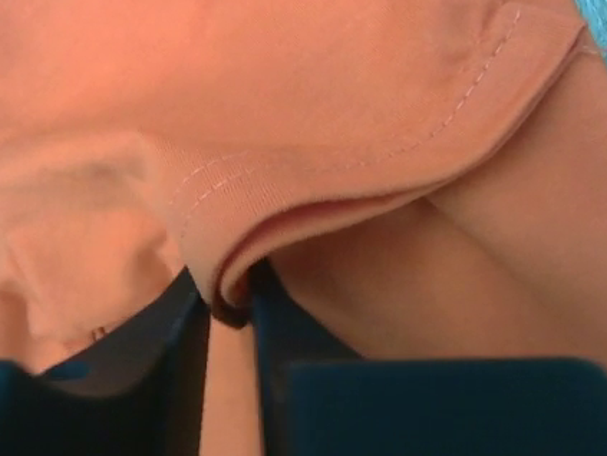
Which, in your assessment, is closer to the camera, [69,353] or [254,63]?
[254,63]

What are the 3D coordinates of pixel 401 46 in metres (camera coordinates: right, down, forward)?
(0.022, -0.041, 0.127)

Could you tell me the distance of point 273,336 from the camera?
9.1 cm

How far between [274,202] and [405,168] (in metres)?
0.029

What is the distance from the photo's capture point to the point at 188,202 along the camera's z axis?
11.6 cm

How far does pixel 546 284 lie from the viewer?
12.6 cm

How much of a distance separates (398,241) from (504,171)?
0.029m

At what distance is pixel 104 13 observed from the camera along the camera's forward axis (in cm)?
16.0

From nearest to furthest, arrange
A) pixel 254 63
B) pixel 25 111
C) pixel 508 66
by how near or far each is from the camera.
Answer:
pixel 508 66
pixel 254 63
pixel 25 111

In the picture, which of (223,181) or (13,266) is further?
(13,266)

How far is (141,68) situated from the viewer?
156mm

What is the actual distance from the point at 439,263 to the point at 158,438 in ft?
0.275

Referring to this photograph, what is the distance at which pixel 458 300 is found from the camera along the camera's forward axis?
137 millimetres

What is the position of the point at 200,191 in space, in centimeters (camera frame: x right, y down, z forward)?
(-2.1, -0.8, 11.5)

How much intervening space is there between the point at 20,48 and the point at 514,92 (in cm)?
14.8

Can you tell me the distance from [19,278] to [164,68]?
80 mm

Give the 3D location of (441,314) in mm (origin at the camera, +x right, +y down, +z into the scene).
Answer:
(32, 20, 139)

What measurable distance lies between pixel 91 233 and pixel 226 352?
0.053 metres

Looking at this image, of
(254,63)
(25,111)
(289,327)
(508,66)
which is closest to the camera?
(289,327)

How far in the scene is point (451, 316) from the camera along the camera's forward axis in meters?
0.138

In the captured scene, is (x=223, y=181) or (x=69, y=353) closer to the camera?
(x=223, y=181)

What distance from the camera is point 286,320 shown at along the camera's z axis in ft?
0.321

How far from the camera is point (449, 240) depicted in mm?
134
